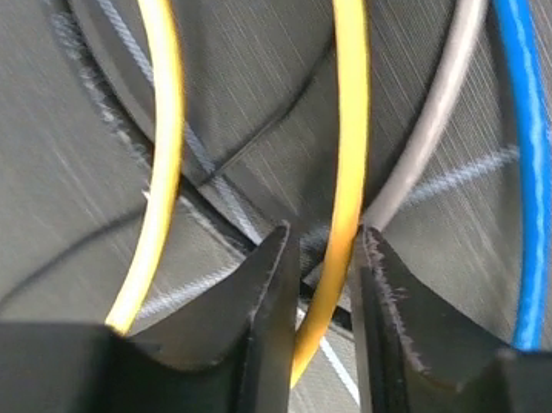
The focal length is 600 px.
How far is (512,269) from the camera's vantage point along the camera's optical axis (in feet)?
0.489

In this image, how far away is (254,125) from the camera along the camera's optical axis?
0.151 metres

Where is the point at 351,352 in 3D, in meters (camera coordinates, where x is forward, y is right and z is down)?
(0.174, 0.022, 0.042)

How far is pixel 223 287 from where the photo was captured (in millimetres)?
103

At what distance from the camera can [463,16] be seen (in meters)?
0.122

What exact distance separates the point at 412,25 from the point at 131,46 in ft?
0.227

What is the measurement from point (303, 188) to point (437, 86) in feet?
0.142

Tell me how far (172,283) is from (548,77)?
11.6 cm

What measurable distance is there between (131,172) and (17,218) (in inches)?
1.70

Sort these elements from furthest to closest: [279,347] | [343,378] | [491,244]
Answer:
1. [343,378]
2. [491,244]
3. [279,347]

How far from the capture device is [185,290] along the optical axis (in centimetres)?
18.0

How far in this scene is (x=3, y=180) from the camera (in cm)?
18.1

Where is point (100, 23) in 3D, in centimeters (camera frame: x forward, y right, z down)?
(15.0, -4.3, -4.5)

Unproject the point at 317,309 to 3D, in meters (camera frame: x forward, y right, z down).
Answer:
(0.143, 0.010, 0.024)

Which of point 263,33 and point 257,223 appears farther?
point 257,223

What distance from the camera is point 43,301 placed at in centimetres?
19.7

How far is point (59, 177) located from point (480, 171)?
0.115m

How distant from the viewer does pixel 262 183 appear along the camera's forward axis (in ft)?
0.516

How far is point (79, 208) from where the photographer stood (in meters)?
0.177

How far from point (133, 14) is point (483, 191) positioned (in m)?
0.095

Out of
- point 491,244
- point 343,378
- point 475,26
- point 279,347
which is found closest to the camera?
point 279,347

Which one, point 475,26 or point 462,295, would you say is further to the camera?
point 462,295
